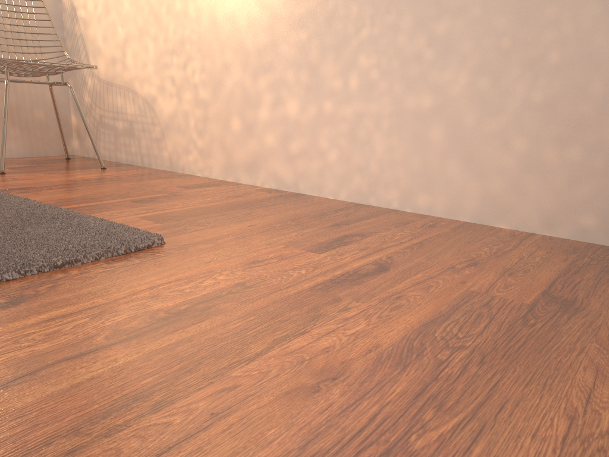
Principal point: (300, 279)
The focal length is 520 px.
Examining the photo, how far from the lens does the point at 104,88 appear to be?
2754 mm

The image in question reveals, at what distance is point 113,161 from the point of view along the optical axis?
285 cm

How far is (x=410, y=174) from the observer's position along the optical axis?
6.10 ft

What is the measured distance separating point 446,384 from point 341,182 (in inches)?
55.8

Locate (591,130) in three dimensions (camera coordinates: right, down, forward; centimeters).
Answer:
(83, -43, 150)

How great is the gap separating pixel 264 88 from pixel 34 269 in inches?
54.5

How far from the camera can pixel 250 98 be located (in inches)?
86.7

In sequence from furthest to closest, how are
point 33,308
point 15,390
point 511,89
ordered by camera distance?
point 511,89, point 33,308, point 15,390

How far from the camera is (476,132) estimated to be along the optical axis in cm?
169

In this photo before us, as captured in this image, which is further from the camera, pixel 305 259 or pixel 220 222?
pixel 220 222

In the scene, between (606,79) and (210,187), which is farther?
(210,187)

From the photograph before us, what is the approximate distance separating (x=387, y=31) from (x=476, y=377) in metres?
1.44

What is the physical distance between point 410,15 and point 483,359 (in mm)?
1368

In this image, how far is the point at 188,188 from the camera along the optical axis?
213 centimetres

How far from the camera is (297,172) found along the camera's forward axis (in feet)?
7.04

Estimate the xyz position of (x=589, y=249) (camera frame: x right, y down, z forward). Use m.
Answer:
(0.82, -0.08, 1.49)

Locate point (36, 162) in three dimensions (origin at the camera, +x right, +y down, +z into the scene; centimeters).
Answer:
(-133, -59, 265)

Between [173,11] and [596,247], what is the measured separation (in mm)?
1983

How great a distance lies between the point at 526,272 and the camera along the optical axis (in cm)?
124

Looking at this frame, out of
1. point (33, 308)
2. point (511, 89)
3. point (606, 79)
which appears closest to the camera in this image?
point (33, 308)

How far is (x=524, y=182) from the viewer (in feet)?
5.39

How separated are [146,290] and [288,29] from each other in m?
1.43

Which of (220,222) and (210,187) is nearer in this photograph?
(220,222)
